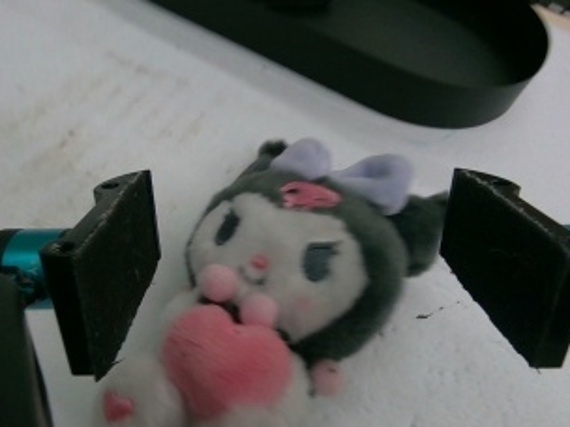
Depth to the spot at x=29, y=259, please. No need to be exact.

approximately 77 mm

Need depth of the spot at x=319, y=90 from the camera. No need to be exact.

approximately 230 mm

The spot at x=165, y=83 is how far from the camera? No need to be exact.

approximately 211 mm

